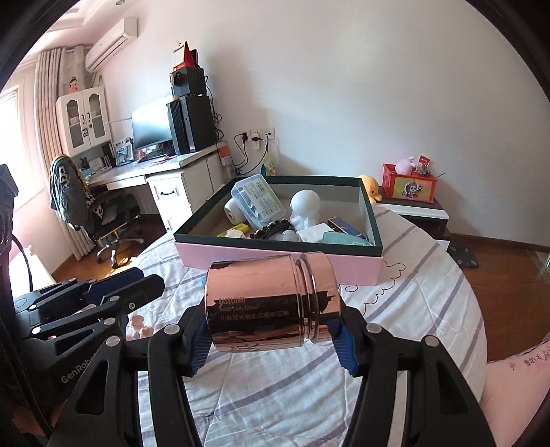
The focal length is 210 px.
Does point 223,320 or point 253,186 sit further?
point 253,186

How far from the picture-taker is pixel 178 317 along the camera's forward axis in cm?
22.4

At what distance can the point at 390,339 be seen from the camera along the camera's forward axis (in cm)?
6.7

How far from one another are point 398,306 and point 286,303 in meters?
0.187

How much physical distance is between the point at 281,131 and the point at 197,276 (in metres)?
1.238

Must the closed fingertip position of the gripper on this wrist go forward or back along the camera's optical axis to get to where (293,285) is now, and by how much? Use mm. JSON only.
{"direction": "back", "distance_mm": 40}

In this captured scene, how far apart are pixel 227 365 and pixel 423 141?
150.2cm

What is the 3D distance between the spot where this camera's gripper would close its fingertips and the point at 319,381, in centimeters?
10.2

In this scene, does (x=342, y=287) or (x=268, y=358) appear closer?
(x=268, y=358)

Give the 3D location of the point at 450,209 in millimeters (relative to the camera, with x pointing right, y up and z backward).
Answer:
(1335, 196, -1146)

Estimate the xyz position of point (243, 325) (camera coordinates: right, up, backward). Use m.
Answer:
(-0.012, -0.038, -0.083)

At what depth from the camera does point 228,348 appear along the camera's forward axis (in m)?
0.087

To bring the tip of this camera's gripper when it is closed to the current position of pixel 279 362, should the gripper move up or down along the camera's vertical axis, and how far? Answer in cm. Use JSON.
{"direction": "down", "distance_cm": 8.2}

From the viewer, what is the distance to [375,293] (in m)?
0.223

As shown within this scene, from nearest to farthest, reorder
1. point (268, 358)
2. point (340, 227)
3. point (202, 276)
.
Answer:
1. point (268, 358)
2. point (202, 276)
3. point (340, 227)

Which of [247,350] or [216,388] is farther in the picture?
[216,388]

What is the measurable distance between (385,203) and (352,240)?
3.168 feet

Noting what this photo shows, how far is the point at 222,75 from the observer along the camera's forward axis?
112.3cm

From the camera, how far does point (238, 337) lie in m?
0.084

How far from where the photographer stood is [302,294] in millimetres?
88

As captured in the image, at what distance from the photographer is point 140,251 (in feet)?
5.331

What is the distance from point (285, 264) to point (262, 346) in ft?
0.132

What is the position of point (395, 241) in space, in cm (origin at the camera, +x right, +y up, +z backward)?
(19.7, -1.0, -29.5)

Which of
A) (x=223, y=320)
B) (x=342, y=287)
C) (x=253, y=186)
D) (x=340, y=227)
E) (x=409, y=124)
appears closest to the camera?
(x=223, y=320)

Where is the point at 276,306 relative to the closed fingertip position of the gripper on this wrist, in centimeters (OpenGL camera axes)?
(0.1, 0.7, 4.5)

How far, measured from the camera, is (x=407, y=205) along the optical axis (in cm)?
100.9
